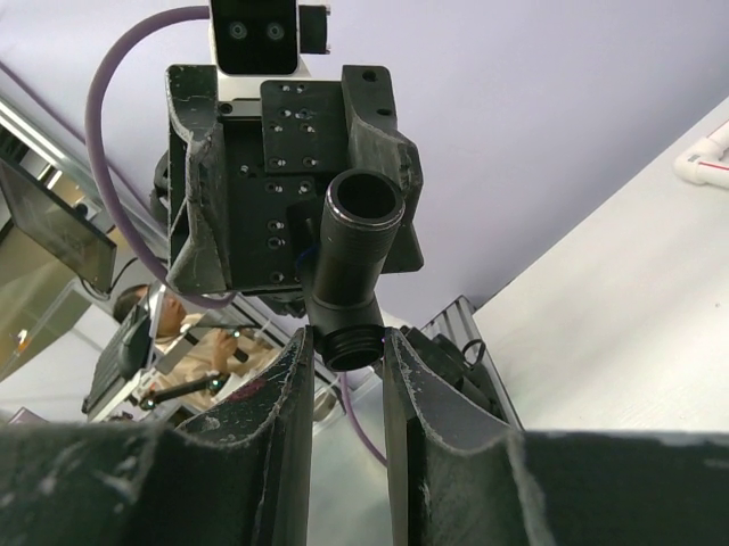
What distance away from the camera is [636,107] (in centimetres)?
68.7

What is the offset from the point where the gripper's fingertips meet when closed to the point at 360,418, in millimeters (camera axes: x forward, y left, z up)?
(633, 3, -228)

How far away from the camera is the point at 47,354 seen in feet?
10.574

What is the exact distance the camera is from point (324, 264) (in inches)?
4.90

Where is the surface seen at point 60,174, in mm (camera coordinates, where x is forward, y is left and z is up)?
(731, 502, 169)

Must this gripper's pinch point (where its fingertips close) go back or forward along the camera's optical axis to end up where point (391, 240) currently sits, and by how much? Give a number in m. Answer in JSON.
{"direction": "back", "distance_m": 0.033}

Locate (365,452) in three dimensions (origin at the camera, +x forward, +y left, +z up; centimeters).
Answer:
(69.4, -0.1, -27.4)

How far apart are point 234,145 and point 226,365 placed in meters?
1.373

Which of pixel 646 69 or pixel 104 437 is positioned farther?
pixel 646 69

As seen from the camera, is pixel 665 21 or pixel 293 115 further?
pixel 665 21

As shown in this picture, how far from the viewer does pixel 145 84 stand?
68.8 centimetres

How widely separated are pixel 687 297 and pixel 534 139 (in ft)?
1.204

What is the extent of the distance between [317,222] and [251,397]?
0.356 ft

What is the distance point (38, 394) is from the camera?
3.207 metres

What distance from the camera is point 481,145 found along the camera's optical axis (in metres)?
0.715

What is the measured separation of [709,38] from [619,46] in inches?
5.01

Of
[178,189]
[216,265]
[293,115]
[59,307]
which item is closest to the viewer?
[216,265]

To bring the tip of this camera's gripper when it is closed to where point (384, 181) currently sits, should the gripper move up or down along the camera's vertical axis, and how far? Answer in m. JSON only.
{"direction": "up", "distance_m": 0.044}

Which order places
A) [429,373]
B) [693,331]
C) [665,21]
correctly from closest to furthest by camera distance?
1. [429,373]
2. [693,331]
3. [665,21]

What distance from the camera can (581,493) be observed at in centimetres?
3.1

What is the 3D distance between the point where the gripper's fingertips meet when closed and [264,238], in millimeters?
62

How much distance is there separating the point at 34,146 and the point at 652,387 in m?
0.901

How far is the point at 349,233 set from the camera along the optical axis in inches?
4.26

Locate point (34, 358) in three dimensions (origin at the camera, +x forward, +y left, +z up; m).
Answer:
(3.201, 2.392, -0.597)

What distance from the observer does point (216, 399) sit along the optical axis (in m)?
1.407

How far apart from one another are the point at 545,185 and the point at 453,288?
232 mm
